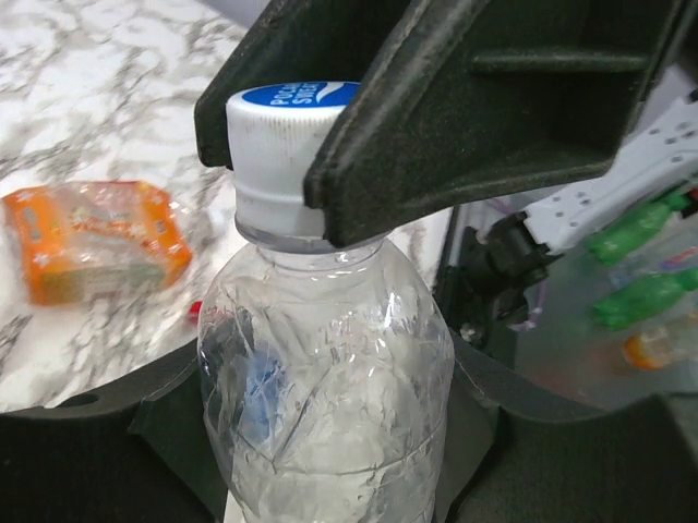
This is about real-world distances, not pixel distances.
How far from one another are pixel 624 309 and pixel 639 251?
14.7cm

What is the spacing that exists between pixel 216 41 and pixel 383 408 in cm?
72.9

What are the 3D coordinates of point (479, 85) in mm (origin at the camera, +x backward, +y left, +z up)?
(-75, -22, 32)

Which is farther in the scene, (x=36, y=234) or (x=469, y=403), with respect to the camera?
(x=36, y=234)

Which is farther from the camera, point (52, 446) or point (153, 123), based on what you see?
point (153, 123)

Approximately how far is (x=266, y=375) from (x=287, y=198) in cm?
3.6

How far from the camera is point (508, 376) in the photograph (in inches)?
3.53

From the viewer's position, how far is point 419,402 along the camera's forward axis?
8.8 centimetres

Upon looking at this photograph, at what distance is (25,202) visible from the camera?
1.180ft

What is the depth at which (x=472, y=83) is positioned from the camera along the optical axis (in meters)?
0.07

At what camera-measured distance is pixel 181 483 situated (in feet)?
0.28

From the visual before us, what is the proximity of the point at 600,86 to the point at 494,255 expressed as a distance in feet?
1.57

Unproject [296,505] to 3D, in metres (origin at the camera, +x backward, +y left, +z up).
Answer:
(-0.086, 0.011, -0.048)

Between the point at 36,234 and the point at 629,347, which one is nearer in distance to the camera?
the point at 36,234

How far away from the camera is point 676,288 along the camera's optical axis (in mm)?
615

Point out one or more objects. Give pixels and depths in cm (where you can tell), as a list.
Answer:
- plain clear bottle (328, 361)
- blue-and-white cap (286, 131): 6.5 cm

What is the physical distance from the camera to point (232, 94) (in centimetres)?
7.9

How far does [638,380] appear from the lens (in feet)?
2.24
